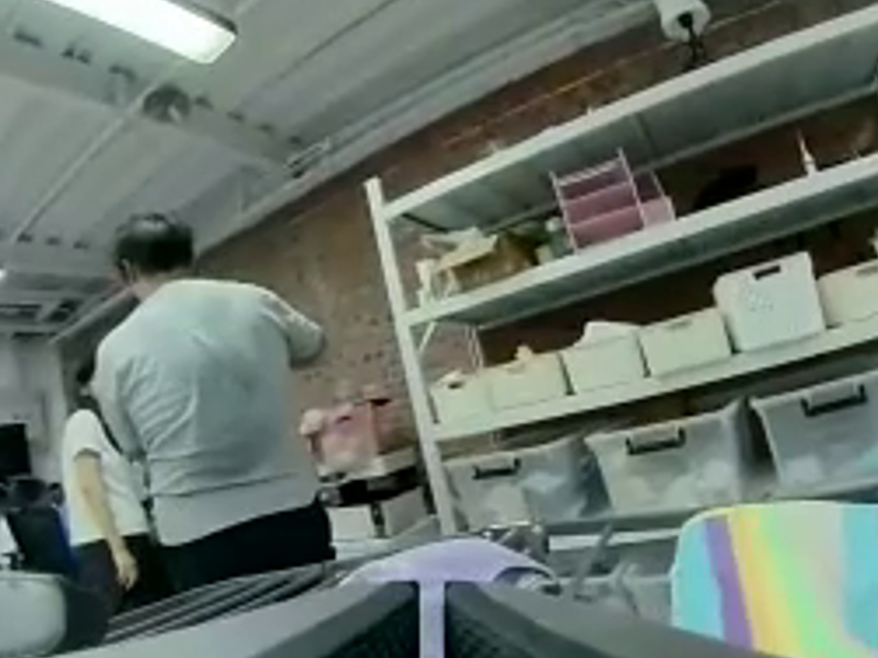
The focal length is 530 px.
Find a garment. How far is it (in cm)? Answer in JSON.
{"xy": [194, 379], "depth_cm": 118.4}
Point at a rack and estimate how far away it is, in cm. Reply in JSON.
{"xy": [683, 106], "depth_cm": 153.3}
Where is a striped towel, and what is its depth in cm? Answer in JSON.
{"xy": [823, 586], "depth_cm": 34.0}
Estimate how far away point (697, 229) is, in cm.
140.6
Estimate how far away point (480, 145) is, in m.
2.477
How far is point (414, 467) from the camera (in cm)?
246.3
